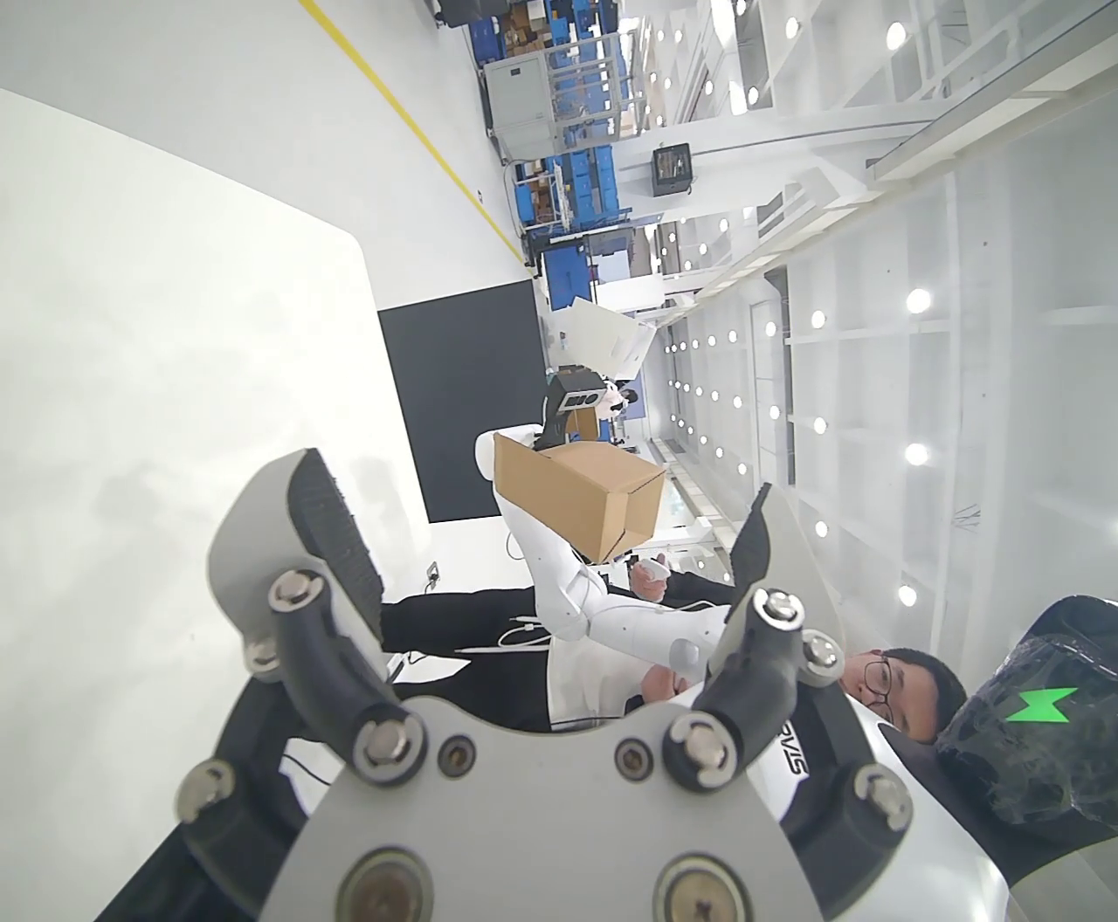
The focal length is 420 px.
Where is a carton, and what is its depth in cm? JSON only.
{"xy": [568, 494], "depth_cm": 40.0}
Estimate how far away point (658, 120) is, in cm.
575.2
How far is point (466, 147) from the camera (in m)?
3.898
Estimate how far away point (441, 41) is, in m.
3.421
